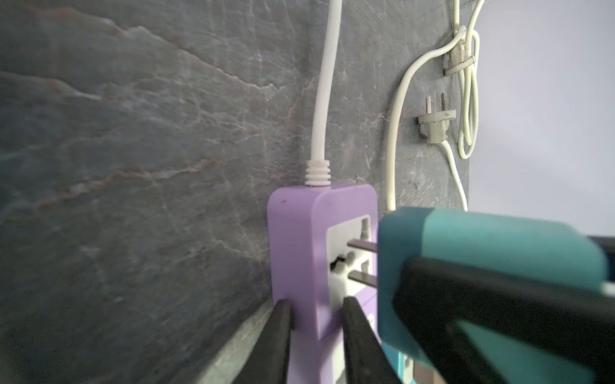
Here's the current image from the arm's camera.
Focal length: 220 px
> If both were identical tools, which would look larger to this wrist camera, the teal plug at x=466, y=239 or the purple power strip at x=299, y=233?
The teal plug.
> Would the teal plug at x=466, y=239 lead if the teal plug at x=466, y=239 and the purple power strip at x=299, y=233 got reeled in toward the camera together?
Yes.
> Trimming a strip off just one side edge, which side, right or left, would you crop to cut out the purple power strip at x=299, y=233 but keep the teal plug at x=466, y=239?
Left.
> Is it wrong to say the teal plug at x=466, y=239 isn't to the right of the purple power strip at x=299, y=233?
Yes.
